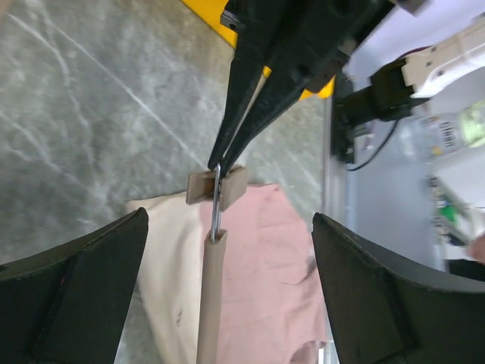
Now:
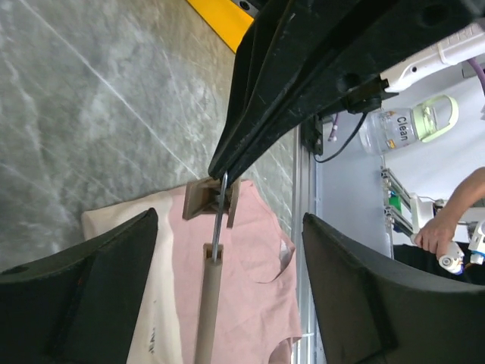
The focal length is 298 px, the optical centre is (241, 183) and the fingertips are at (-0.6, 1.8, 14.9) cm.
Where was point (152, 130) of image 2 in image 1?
[184, 145]
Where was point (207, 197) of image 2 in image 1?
[210, 187]
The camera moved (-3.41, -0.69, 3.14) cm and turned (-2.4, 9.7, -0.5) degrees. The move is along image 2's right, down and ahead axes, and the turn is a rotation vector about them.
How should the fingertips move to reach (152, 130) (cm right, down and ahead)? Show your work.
Match in image 1: (184, 145)
Lens distortion: small
Corrected for the turn = (184, 145) rotated by (2.4, -9.7, 0.5) degrees = (129, 129)
Parallax in x = 129 - 152 = -23 px
Pixels from centre = 129 - 241 = -112 px
Depth = (focal length * move right - pixels from centre * move ahead) / parallax = (298 * (-3.41) - (-112) * 3.14) / (-23) = (-1016.18 - (-351.68)) / (-23) = -664.5 / (-23) = 28.9 cm
Right of the camera = (x - centre x) * depth / focal length = (152 - 241) * 28.9 / 298 = -8.6 cm
Down from the camera = (y - centre y) * depth / focal length = (130 - 183) * 28.9 / 298 = -5.1 cm
Offset = (right, down, depth) - fingertips = (-8.6, -5.1, 28.9) - (-0.6, 1.8, 14.9) = (-8.0, -6.9, 14.0) cm
If I closed now, would that point be between the fingertips? no
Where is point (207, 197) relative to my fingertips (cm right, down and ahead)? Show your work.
Match in image 1: (210, 187)
Lens distortion: small
Corrected for the turn = (210, 187) rotated by (2.4, -9.7, 0.5) degrees = (158, 174)
Parallax in x = 158 - 207 = -49 px
Pixels from centre = 158 - 241 = -83 px
Depth = (focal length * move right - pixels from centre * move ahead) / parallax = (298 * (-3.41) - (-83) * 3.14) / (-49) = (-1016.18 - (-260.62)) / (-49) = -755.56 / (-49) = 15.4 cm
Right of the camera = (x - centre x) * depth / focal length = (207 - 241) * 15.4 / 298 = -1.8 cm
Down from the camera = (y - centre y) * depth / focal length = (197 - 183) * 15.4 / 298 = 0.7 cm
Offset = (right, down, depth) - fingertips = (-1.8, 0.7, 15.4) - (-0.6, 1.8, 14.9) = (-1.2, -1.1, 0.5) cm
If I closed now, would that point be between the fingertips? maybe
